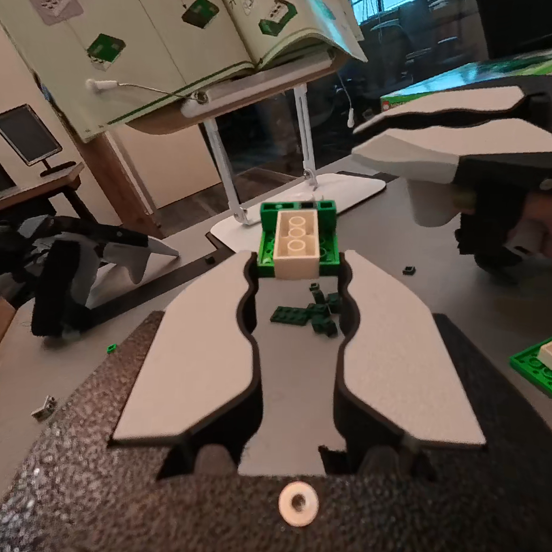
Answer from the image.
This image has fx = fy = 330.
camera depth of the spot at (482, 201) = 164 mm
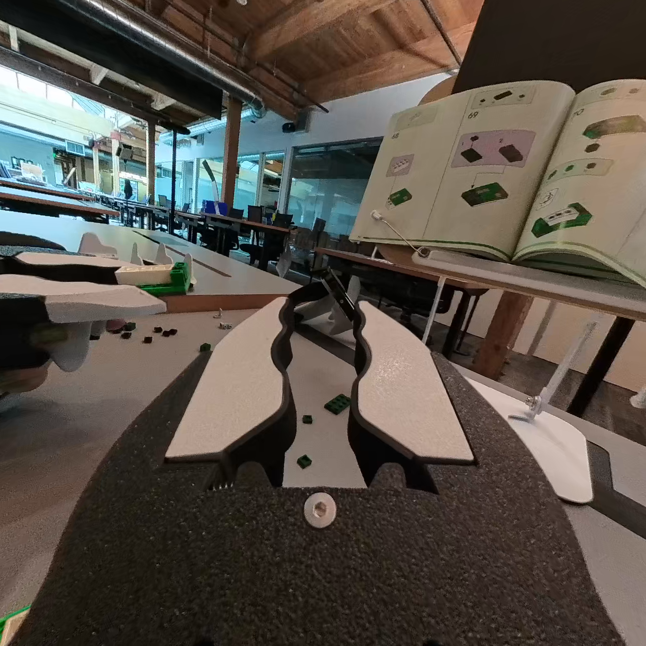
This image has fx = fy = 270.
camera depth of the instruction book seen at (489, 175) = 270 mm
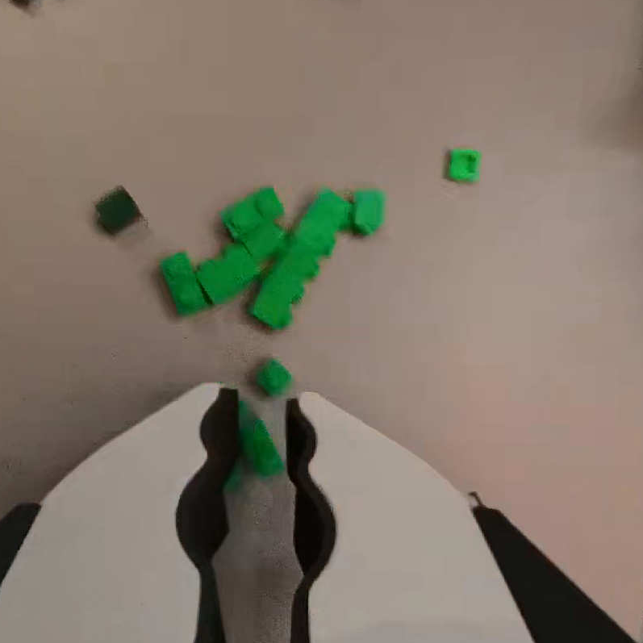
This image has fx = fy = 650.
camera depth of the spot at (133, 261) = 192 mm
